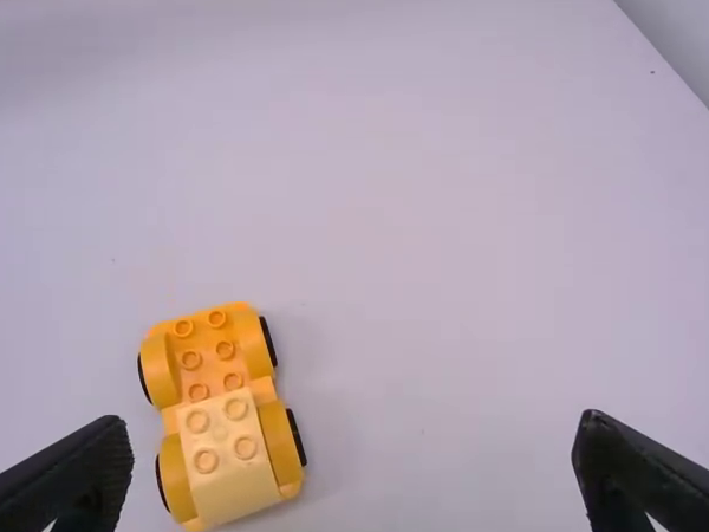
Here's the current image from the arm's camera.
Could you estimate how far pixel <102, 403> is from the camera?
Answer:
9 inches
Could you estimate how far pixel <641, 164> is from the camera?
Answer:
13 inches
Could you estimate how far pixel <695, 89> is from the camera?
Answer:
15 inches
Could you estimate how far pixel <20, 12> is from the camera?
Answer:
13 inches
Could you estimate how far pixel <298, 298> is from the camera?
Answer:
10 inches
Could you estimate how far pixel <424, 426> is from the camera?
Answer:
9 inches
